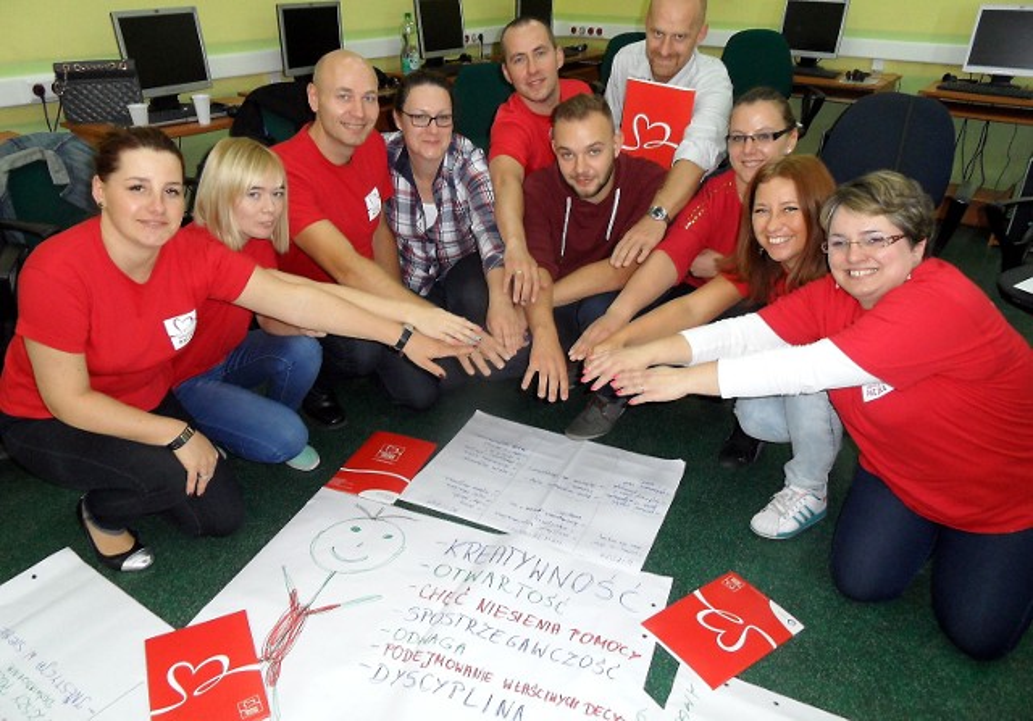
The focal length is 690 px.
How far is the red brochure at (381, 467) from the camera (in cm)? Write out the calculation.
Opposite edges: (325, 485), (436, 445)
Real size ≈ 33.7 cm
Apparent size = √((436 − 325)² + (485 − 445)²) = 118 px
Distance from the camera = focal length × real size / apparent size = 690 × 33.7 / 118 = 197.1 cm
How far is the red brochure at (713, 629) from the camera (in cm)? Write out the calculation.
Opposite edges: (643, 623), (802, 629)
Real size ≈ 34.3 cm
Apparent size = √((802 − 643)² + (629 − 623)²) = 159 px
Distance from the camera = focal length × real size / apparent size = 690 × 34.3 / 159 = 148.8 cm
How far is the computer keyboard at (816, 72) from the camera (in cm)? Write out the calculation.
Opposite edges: (793, 74), (839, 73)
Real size ≈ 30.8 cm
Apparent size = √((839 − 793)² + (74 − 73)²) = 46 px
Distance from the camera = focal length × real size / apparent size = 690 × 30.8 / 46 = 462.0 cm
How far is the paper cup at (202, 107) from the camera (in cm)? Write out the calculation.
Opposite edges: (199, 93), (207, 125)
Real size ≈ 16.5 cm
Apparent size = √((207 − 199)² + (125 − 93)²) = 33 px
Distance from the camera = focal length × real size / apparent size = 690 × 16.5 / 33 = 345.0 cm
